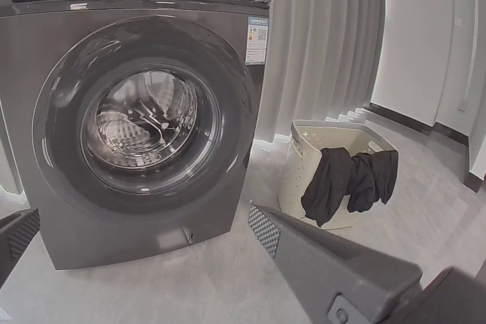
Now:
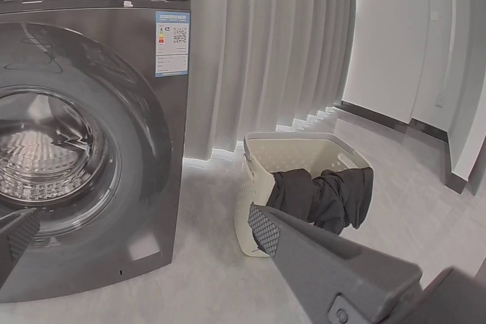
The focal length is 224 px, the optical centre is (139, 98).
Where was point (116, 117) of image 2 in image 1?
[220, 92]
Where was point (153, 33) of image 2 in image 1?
[245, 32]
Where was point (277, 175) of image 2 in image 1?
[323, 150]
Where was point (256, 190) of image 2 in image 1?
[303, 166]
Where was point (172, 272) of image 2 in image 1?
[230, 240]
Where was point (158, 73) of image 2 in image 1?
[247, 62]
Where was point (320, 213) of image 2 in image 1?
[356, 185]
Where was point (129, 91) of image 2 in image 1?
[233, 73]
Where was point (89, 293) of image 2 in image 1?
[159, 258]
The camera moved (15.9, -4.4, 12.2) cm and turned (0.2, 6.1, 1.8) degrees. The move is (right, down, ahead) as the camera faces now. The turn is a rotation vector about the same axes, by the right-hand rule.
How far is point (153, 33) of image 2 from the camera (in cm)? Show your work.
Same point in image 1: (245, 32)
Lens distortion: too large to triangulate
Estimated depth: about 35.8 cm
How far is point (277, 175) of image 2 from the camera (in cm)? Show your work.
Same point in image 1: (323, 150)
Lens distortion: too large to triangulate
Estimated depth: about 47.1 cm
